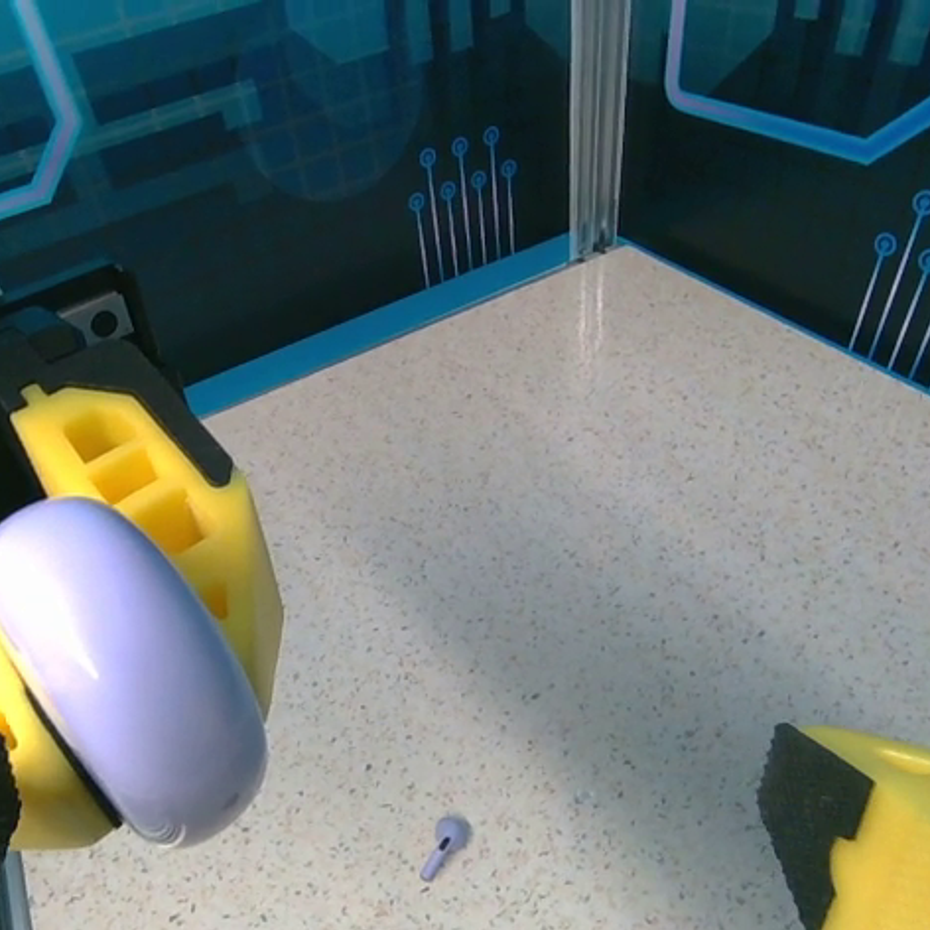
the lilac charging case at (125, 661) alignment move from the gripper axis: 29mm to the left; 16mm up
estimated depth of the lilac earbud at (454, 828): 397mm
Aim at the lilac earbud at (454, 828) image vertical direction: down
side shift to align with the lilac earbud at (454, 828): 38mm to the right
